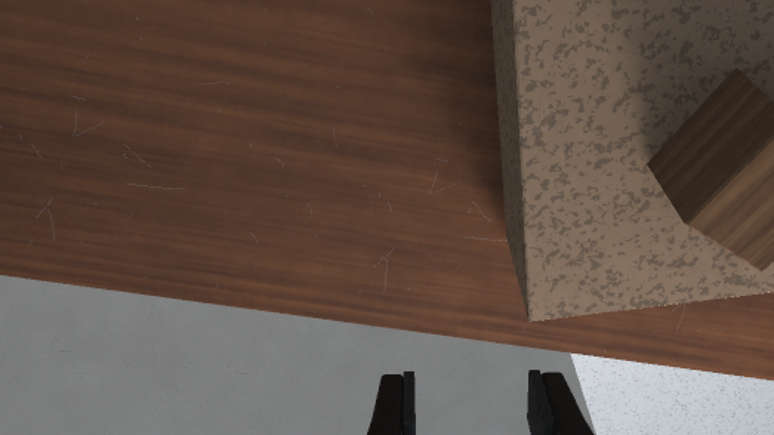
fingertips—the block seen at (752, 172) distance in millimetres?

The gap is 131 millimeters.

How far forward of the tool tip is the box seen at (640, 76), along the tool axis in millimetres?

126 millimeters ahead.

Sideways distance, fingertips to the box seen at (640, 76) in millimetres?

65 millimeters right, roughly.

What's the spacing between the jaw tips and the spot at pixel (749, 298) in millimetres?

Around 295 millimeters to the spot at pixel (749, 298).

Camera frame question: should the TCP go up or down to point at the box seen at (640, 76)?

Up from the camera's view.

